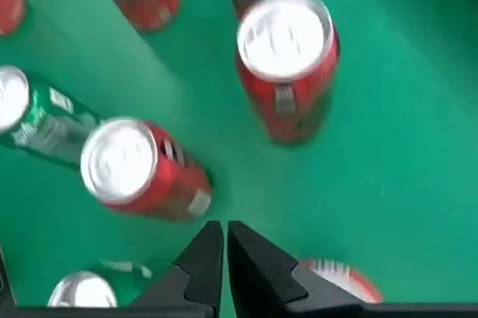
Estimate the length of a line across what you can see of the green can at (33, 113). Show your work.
Physical size ~ 5.5 cm
Endpoints: (16, 147), (48, 84)
Apparent size = sqrt((48 - 16)**2 + (147 - 84)**2) = 71 px
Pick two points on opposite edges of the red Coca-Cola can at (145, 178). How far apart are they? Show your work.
Physical size ~ 5.7 cm
Endpoints: (139, 214), (155, 127)
Apparent size = sqrt((155 - 139)**2 + (214 - 127)**2) = 88 px
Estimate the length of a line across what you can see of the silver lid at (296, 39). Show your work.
Physical size ~ 5.5 cm
Endpoints: (237, 39), (333, 39)
Apparent size = 333 - 237 = 96 px
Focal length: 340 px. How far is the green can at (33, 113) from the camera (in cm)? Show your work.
Distance = focal length * physical size / apparent size = 340 * 5.5 / 71 = 26.3 cm
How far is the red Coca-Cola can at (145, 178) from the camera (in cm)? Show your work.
Distance = focal length * physical size / apparent size = 340 * 5.7 / 88 = 22.0 cm
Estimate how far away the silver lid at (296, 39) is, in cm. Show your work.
Distance = focal length * physical size / apparent size = 340 * 5.5 / 96 = 19.5 cm
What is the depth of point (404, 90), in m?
0.28
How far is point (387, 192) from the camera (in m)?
0.27
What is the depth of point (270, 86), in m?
0.20
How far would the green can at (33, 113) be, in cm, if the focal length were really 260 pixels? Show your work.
Distance = focal length * physical size / apparent size = 260 * 5.5 / 71 = 20.1 cm
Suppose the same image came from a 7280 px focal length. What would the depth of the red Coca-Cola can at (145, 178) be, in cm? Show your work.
Distance = focal length * physical size / apparent size = 7280 * 5.7 / 88 = 471.5 cm
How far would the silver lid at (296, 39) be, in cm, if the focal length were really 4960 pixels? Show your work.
Distance = focal length * physical size / apparent size = 4960 * 5.5 / 96 = 284.2 cm
